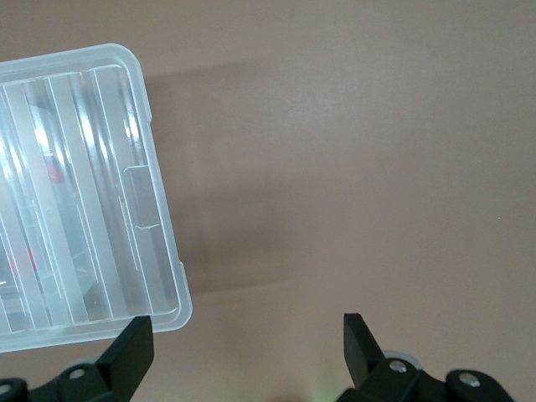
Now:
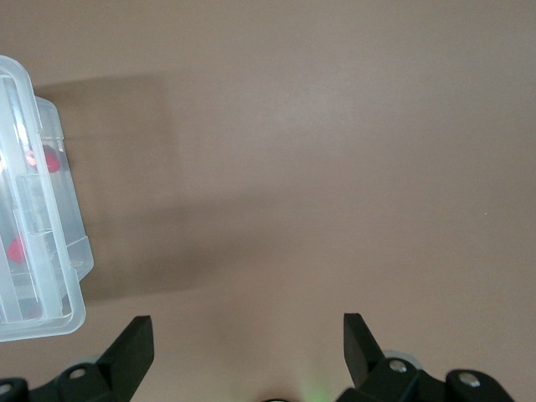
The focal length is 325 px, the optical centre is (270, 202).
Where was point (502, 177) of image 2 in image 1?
[513, 179]
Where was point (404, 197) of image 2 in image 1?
[413, 200]
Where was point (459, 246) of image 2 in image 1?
[468, 249]
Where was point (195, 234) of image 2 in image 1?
[203, 240]
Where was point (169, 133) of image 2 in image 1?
[175, 140]
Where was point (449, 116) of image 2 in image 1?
[458, 118]
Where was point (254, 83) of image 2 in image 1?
[259, 88]
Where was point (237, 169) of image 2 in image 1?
[243, 175]
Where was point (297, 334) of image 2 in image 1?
[306, 337]
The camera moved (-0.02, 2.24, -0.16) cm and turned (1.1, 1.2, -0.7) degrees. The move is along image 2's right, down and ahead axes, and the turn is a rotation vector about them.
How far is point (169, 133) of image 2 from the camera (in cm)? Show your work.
Same point in image 1: (175, 140)
Lens distortion: small
Corrected for the turn = (175, 140) rotated by (-1.1, -1.2, 0.7) degrees = (169, 145)
Shift in y = 145 − 133 = 12 px
Pixels from centre = 145 − 202 = -57 px
Depth = (focal length × move down − pixels from centre × move ahead) / shift = (325 × 2.24 − (-57) × (-0.16)) / 12 = (728 − 9.12) / 12 = 718.88 / 12 = 59.9 cm
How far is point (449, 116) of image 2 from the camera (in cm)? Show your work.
Same point in image 1: (458, 118)
Lens distortion: small
Corrected for the turn = (458, 118) rotated by (-1.1, -1.2, 0.7) degrees = (449, 128)
Shift in y = 128 − 116 = 12 px
Pixels from centre = 128 − 202 = -74 px
Depth = (focal length × move down − pixels from centre × move ahead) / shift = (325 × 2.24 − (-74) × (-0.16)) / 12 = (728 − 11.84) / 12 = 716.16 / 12 = 59.7 cm
